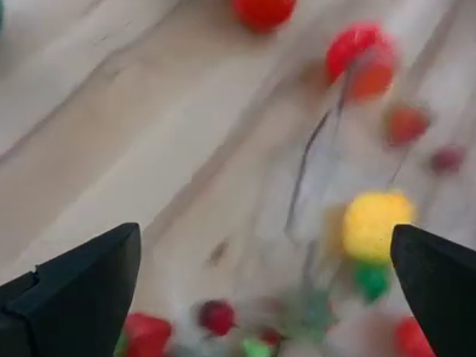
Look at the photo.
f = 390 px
Operator: Someone wants to drag the yellow toy fruit near 381,210 to the red cherry near 218,312. Do they drag it right or left in the picture?
Robot: left
Operator: So the gripper opens to 0.4 inches. Is the red cherry near 218,312 narrow enough for it? Write 1 for yes and 0 for no.
Robot: 0
Operator: Picture-wise, is the yellow toy fruit near 381,210 up or down from the red cherry near 218,312?
Robot: up
